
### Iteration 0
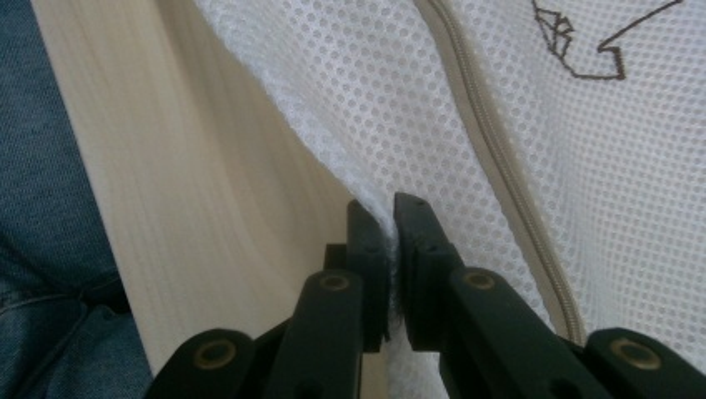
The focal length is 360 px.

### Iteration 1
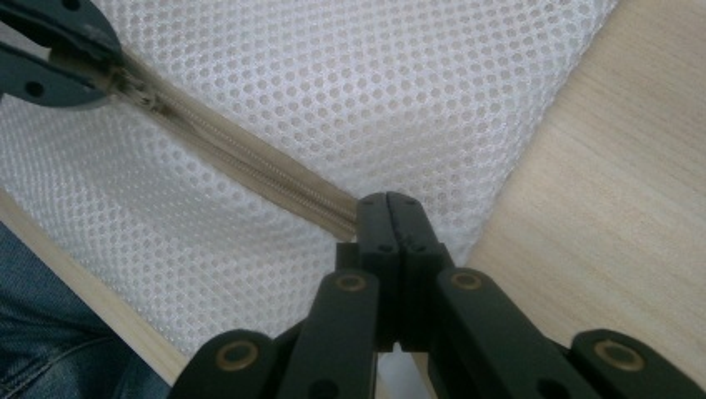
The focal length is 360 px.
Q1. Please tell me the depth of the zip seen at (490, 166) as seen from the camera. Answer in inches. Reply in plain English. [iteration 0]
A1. Looking through the camera, the zip seen at (490, 166) is about 4.4 in away.

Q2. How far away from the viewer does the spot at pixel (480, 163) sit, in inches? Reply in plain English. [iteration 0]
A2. In camera coordinates, the spot at pixel (480, 163) has a depth of 4.4 in.

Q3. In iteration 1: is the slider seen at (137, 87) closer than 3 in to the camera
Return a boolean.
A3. False

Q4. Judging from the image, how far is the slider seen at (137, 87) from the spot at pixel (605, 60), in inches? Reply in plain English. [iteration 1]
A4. The slider seen at (137, 87) and the spot at pixel (605, 60) are 5.7 in apart.

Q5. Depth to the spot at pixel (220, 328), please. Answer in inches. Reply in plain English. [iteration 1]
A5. From where the picture was taken, the spot at pixel (220, 328) is about 4.3 in away.

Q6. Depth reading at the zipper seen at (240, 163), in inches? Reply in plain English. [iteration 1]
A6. Measured from the camera, the zipper seen at (240, 163) is 4.5 in away.

